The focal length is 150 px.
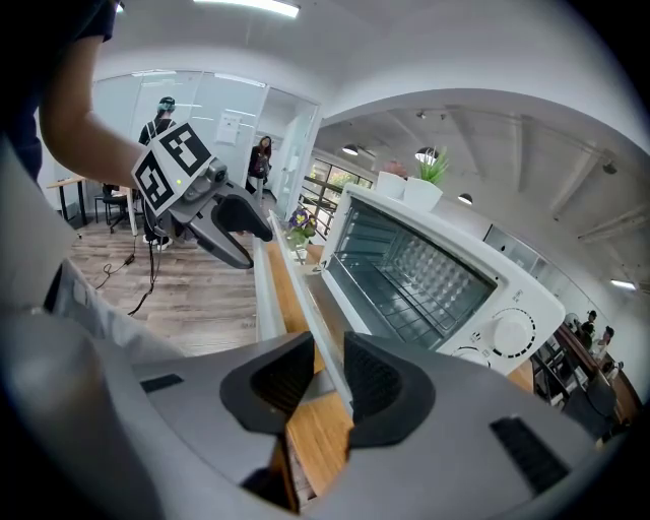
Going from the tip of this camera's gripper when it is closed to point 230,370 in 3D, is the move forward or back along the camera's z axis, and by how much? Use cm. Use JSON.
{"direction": "back", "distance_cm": 5.7}

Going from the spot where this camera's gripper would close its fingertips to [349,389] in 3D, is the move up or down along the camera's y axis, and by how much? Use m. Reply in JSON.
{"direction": "down", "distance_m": 0.048}

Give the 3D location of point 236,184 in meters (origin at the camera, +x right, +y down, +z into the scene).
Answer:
(-0.146, -0.115, 0.203)

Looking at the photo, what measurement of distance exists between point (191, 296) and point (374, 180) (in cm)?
612.2

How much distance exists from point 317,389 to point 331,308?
263 mm

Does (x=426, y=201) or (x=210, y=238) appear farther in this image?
(x=426, y=201)

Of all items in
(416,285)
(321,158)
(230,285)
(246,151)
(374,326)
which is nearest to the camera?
(374,326)

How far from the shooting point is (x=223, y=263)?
141.2 centimetres

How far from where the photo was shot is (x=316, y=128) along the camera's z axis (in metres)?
2.323

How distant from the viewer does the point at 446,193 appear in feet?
14.203

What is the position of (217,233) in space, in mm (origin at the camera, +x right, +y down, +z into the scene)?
(-139, -31, 164)

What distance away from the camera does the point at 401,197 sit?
0.305 metres

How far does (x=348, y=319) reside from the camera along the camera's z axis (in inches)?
12.34

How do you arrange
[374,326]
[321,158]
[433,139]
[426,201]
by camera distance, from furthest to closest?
[321,158], [433,139], [374,326], [426,201]

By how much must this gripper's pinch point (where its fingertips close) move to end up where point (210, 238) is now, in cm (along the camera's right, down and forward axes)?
(-13.6, -7.7, 4.9)

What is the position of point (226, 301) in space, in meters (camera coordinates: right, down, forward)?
(-0.826, 0.343, 1.070)

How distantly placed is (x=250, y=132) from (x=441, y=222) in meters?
3.010

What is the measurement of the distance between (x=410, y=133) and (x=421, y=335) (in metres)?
4.838

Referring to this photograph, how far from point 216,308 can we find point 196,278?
417 mm

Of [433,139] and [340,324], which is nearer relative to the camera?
[340,324]

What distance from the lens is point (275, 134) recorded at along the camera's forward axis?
11.087 feet

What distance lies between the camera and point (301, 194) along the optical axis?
3.318 meters

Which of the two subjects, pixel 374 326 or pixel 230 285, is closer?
pixel 374 326

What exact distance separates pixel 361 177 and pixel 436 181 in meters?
5.862

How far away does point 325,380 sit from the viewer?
0.102 metres

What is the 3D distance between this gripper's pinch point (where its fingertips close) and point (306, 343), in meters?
0.016

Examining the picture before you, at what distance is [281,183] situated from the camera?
3483 mm
